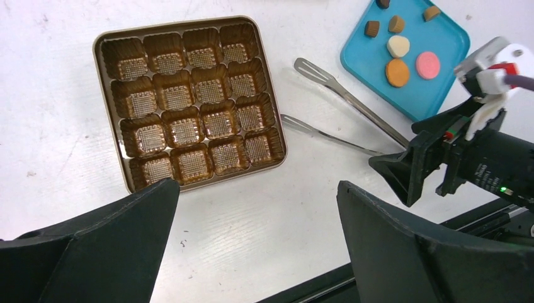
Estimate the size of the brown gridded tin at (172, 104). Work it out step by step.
Physical span ≈ 18.3 cm
Edges: (110, 120), (271, 81)
Apparent span = √((271 - 110)² + (120 - 81)²) = 166 px
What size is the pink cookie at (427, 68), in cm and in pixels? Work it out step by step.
Physical span ≈ 4.4 cm
Edges: (427, 52), (427, 79)
Apparent span = 79 - 52 = 27 px
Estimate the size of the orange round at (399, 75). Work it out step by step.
Physical span ≈ 4.3 cm
Edges: (389, 62), (405, 83)
Apparent span = √((405 - 389)² + (83 - 62)²) = 26 px
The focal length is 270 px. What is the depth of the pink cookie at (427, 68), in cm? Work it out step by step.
Distance from the camera = focal length · physical span / apparent span = 270 · 4.4 / 27 = 44.0 cm
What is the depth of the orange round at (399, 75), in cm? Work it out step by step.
Distance from the camera = focal length · physical span / apparent span = 270 · 4.3 / 26 = 44.7 cm
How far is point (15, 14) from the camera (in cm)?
31.3
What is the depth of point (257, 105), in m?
0.367
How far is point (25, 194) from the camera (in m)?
0.308
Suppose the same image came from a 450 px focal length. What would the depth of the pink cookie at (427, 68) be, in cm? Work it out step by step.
Distance from the camera = focal length · physical span / apparent span = 450 · 4.4 / 27 = 73.3 cm
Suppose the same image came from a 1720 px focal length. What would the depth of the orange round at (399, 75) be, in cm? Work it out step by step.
Distance from the camera = focal length · physical span / apparent span = 1720 · 4.3 / 26 = 284.5 cm
